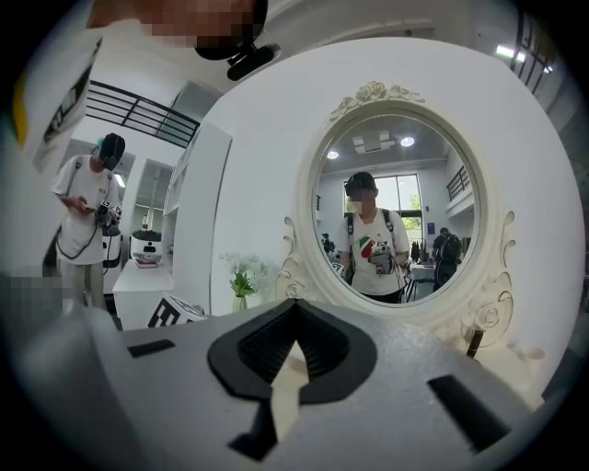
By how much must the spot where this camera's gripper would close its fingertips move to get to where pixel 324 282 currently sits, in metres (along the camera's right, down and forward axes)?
(0.079, 0.076, 0.236)

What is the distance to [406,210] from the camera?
0.285 meters

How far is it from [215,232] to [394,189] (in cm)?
92.8

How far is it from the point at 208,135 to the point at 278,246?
3.228 ft

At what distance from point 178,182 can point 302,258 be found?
1.178 meters

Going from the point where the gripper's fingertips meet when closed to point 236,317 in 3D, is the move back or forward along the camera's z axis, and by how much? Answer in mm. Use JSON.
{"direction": "back", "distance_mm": 32}

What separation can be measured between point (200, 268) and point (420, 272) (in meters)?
1.051

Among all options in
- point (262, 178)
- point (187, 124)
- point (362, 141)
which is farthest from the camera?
point (187, 124)

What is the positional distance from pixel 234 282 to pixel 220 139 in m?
1.041

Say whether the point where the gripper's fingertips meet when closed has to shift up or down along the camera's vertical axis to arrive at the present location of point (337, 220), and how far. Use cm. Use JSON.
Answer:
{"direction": "up", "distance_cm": 8.9}

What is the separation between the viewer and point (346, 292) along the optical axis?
32.2 cm

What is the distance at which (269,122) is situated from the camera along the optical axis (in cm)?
63.7

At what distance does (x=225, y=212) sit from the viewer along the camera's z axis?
2.527ft

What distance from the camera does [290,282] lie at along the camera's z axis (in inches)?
16.20

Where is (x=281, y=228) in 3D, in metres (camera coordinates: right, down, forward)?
(-0.053, -0.015, 0.478)

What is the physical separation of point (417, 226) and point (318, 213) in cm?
26.4

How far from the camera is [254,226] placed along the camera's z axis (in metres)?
0.576

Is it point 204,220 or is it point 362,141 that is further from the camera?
point 204,220

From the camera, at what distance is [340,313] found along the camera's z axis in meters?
0.081

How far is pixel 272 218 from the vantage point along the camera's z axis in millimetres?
511

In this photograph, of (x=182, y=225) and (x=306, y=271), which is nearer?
(x=306, y=271)

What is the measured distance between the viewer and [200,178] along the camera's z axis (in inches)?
30.28

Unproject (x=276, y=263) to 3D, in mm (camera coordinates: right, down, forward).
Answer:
(-69, 106, 472)

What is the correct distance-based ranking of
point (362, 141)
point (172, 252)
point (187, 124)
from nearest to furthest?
point (362, 141), point (172, 252), point (187, 124)

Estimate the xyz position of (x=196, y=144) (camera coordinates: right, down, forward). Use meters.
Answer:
(-0.671, -0.591, 0.720)

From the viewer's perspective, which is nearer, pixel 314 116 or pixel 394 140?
pixel 394 140

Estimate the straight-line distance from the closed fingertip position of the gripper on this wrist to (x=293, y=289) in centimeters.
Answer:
30.3
